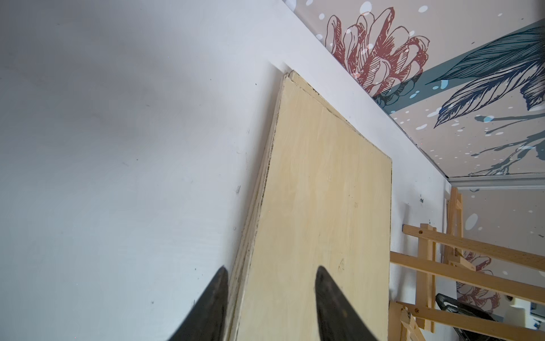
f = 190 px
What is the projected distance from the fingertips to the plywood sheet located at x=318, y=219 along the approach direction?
About 12.9 centimetres

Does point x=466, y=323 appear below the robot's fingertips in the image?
Yes

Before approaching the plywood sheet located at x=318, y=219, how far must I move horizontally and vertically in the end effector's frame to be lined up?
6.1 centimetres right and 8.0 centimetres down

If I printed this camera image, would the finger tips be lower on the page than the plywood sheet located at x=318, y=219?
Yes

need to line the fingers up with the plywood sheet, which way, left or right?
Right

